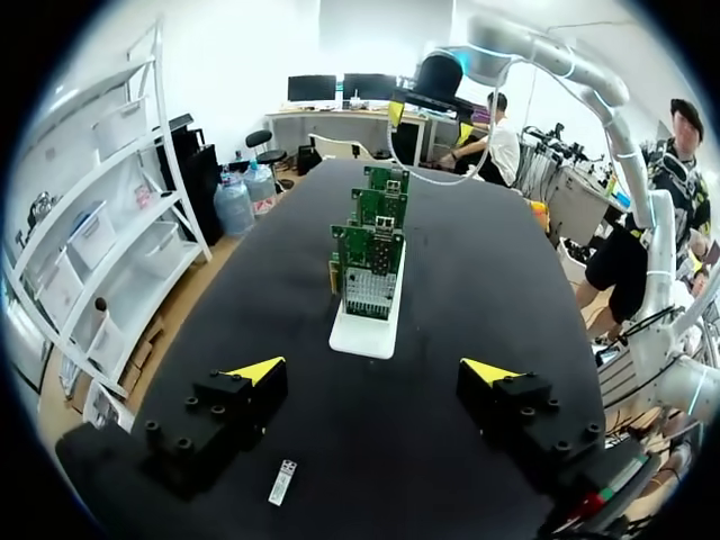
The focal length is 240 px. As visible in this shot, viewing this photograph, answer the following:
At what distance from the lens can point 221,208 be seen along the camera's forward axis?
1.411 meters

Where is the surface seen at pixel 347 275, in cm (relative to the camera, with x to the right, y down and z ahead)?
(-2.4, 0.0, 23.0)

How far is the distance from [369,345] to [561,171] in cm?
224.7

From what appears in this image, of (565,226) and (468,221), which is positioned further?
(565,226)

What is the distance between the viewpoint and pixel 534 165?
187.2 cm

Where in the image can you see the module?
(282, 483)

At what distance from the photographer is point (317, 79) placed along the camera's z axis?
80.29 inches

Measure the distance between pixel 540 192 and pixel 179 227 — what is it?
3.141 metres

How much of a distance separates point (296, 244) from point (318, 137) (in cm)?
128.2

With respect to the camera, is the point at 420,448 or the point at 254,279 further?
the point at 254,279

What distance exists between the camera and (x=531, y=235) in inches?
19.30

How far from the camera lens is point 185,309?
1106mm

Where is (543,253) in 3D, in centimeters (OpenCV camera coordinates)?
(40.2, -5.0, 44.4)

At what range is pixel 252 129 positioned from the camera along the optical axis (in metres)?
1.956

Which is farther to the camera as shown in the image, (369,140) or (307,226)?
(369,140)

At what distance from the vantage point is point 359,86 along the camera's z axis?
81.62 inches

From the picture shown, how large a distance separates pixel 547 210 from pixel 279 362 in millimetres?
2000

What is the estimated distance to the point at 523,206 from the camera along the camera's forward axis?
59.9cm

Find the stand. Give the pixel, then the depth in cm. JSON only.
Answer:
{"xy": [366, 333], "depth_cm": 29.3}
